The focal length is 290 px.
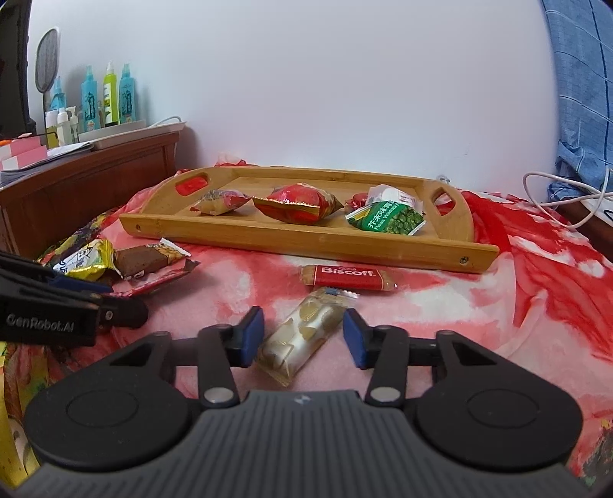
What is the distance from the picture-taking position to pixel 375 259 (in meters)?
0.22

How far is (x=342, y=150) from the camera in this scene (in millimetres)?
616

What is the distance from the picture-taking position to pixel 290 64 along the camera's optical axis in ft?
1.81

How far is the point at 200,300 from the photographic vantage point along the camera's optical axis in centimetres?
18.7

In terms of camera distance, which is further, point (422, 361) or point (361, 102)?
point (361, 102)

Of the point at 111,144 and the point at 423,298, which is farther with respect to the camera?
the point at 111,144

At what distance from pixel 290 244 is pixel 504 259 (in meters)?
0.19

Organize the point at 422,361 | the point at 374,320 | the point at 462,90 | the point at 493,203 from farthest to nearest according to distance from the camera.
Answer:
the point at 462,90
the point at 493,203
the point at 374,320
the point at 422,361

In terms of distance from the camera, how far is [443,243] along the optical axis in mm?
203

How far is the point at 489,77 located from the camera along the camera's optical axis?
0.45 metres

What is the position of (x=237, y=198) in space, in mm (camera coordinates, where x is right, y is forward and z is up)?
(-71, 292, 49)

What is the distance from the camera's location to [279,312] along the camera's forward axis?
179mm

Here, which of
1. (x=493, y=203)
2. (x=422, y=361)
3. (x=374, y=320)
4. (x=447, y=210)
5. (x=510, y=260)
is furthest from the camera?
(x=493, y=203)

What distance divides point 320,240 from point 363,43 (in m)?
0.52

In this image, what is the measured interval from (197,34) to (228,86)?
0.19 meters

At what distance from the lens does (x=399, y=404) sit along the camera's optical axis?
0.06 meters

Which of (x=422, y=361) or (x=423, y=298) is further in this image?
(x=423, y=298)

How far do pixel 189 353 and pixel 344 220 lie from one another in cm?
23.1

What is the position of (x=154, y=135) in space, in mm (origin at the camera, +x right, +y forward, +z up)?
(-340, 552, 249)

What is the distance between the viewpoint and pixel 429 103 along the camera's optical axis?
522 millimetres

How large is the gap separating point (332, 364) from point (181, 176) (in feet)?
1.07

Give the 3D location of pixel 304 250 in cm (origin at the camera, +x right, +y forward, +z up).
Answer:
(0.0, 23.5, -0.4)

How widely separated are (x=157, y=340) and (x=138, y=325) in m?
0.10
